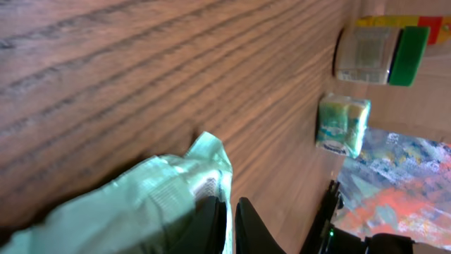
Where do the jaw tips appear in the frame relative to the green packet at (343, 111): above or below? below
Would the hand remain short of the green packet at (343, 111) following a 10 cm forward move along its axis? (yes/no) yes
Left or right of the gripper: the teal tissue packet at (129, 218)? left
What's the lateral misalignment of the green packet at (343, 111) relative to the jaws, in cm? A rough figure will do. right 13
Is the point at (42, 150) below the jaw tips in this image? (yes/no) no
